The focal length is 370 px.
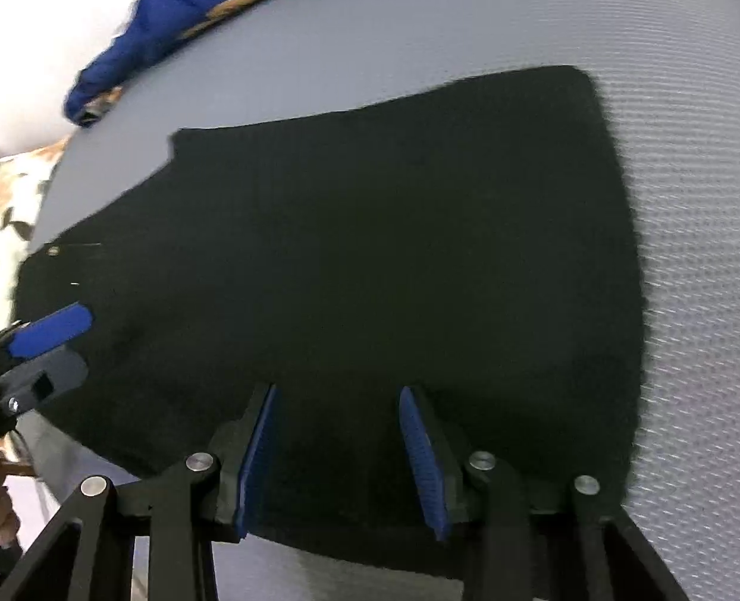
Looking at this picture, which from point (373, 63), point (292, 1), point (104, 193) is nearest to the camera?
point (373, 63)

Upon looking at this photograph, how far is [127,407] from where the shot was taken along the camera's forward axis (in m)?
0.18

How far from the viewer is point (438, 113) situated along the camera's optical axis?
0.535 ft

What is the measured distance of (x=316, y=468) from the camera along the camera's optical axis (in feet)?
0.45

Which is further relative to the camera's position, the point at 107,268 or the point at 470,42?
the point at 107,268

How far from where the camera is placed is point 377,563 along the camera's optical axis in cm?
11.7

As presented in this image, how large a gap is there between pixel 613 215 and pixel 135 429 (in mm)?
268

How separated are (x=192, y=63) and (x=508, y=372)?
0.43m

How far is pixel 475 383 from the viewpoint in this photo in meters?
0.12

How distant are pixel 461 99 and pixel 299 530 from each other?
213 millimetres

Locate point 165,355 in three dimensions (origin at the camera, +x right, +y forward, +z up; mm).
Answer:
(-116, 183, -32)

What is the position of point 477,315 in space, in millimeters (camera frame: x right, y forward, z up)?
(39, 130, -6)

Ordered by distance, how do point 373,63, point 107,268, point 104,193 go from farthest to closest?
1. point 104,193
2. point 107,268
3. point 373,63

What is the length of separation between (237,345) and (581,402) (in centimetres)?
14.9

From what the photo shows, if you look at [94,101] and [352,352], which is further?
[94,101]

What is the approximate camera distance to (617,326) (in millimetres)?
108

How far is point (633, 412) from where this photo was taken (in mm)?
98

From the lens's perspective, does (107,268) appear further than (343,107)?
Yes

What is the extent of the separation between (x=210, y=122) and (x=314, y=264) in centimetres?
18.5

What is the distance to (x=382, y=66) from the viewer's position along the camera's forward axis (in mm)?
190

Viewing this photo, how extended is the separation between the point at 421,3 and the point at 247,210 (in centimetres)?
19.4

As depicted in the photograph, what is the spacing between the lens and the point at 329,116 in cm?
18.9

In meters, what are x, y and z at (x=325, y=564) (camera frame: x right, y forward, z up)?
(-0.016, 0.124, -0.111)
